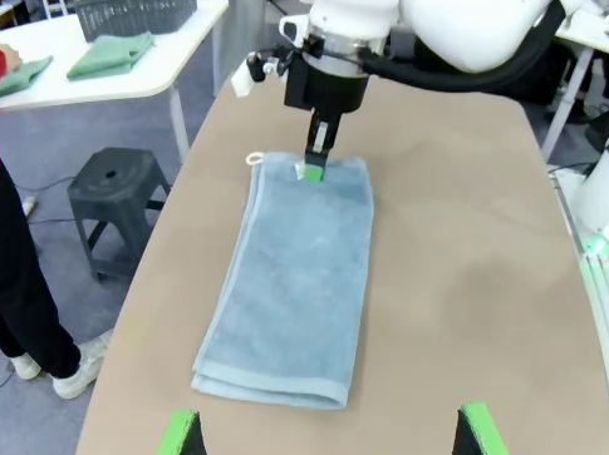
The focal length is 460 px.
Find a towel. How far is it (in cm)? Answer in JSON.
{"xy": [281, 341], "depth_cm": 50.0}
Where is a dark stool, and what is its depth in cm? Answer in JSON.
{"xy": [113, 188], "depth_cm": 128.7}
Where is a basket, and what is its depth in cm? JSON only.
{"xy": [124, 10], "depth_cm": 91.5}
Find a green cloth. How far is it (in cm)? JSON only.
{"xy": [111, 57], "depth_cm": 83.1}
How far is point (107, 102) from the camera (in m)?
2.325
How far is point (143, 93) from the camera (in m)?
0.830
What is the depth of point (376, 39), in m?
0.412
